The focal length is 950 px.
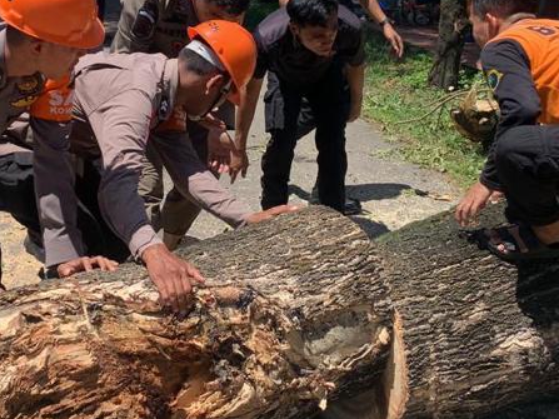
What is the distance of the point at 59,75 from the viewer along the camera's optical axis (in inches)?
107

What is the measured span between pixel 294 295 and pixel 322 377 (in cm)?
25

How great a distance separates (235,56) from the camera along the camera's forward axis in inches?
130

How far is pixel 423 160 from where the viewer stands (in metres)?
6.23

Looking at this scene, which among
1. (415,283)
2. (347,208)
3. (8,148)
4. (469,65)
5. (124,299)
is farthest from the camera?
(469,65)

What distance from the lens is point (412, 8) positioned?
12.7 metres

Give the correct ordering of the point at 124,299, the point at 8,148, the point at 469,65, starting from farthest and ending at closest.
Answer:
the point at 469,65
the point at 8,148
the point at 124,299

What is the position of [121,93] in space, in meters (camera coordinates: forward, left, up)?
(3.14, 0.53, 0.39)

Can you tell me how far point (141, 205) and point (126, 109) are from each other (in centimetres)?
37

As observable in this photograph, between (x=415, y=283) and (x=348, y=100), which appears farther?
(x=348, y=100)

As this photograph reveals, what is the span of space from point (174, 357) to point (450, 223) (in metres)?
1.13

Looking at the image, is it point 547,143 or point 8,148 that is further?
point 8,148

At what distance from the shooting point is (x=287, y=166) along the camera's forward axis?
4722 mm

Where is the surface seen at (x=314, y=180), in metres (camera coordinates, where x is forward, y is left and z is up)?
(5.94, -0.22, 0.18)

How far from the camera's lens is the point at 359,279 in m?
2.90

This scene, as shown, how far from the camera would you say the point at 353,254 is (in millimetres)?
2947

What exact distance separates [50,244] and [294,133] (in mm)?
1937

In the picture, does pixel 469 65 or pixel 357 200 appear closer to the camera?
pixel 357 200

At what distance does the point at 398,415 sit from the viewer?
293 centimetres

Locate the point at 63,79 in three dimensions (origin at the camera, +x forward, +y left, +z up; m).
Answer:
(3.10, 0.72, 0.43)

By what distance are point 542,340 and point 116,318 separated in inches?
54.7

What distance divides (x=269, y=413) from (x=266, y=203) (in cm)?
220

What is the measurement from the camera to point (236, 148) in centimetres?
429
